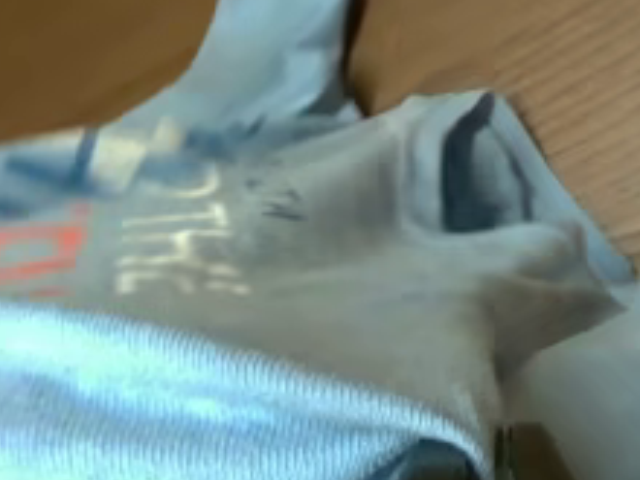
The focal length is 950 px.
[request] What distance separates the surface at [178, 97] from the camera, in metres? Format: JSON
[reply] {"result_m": 0.589}
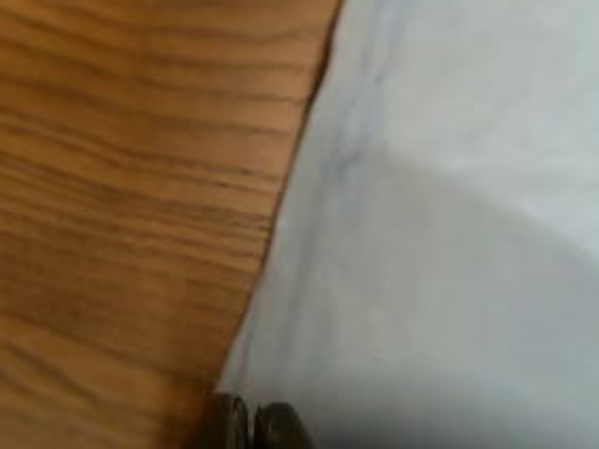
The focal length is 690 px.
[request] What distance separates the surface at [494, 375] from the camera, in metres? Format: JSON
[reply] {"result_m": 0.196}
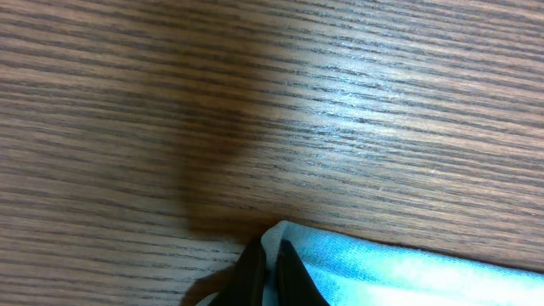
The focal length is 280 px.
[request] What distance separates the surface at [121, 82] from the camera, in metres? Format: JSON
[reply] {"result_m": 0.085}
